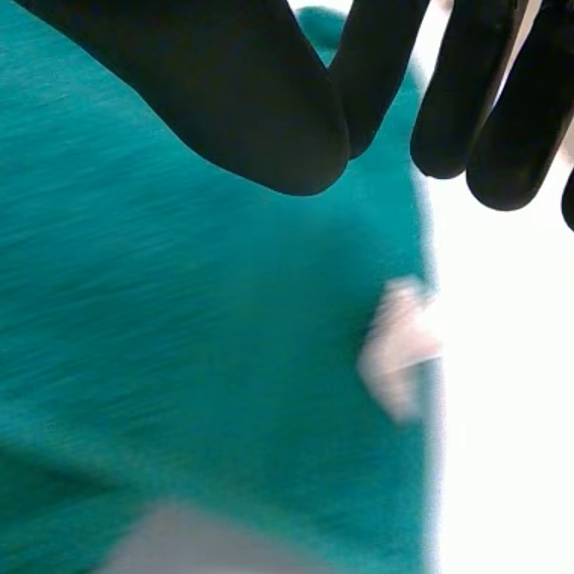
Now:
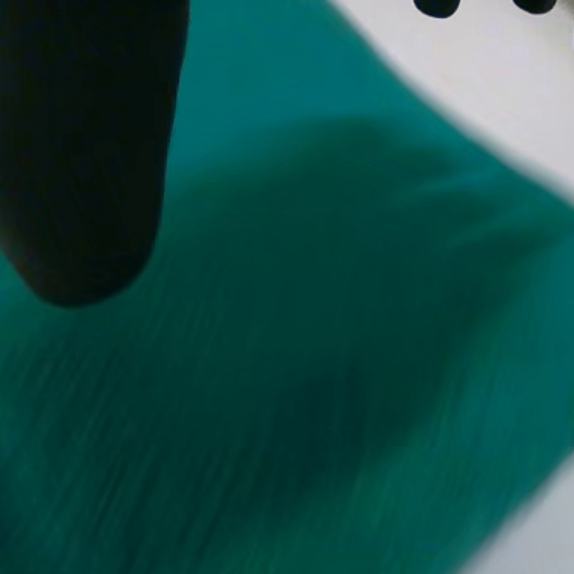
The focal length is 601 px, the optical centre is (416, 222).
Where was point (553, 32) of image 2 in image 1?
out of view
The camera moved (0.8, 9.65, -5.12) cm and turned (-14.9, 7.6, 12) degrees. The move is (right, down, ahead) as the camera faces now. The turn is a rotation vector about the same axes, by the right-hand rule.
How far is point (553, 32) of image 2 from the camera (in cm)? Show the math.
In image 1: out of view, so can't triangulate
Depth by eye: about 61.4 cm
